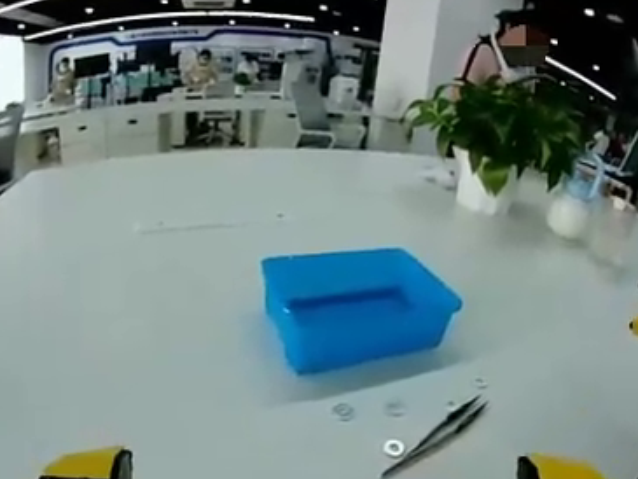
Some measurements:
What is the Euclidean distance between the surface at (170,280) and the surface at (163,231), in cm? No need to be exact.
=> 15 centimetres
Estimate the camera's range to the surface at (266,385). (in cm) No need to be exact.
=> 29 centimetres
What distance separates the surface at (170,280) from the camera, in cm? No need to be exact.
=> 42 centimetres
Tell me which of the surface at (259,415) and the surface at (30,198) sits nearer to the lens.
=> The surface at (259,415)
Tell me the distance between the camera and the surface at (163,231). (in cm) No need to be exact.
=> 54 centimetres
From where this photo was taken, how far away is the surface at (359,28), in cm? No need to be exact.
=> 489 centimetres
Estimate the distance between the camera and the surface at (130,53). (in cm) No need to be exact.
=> 406 centimetres
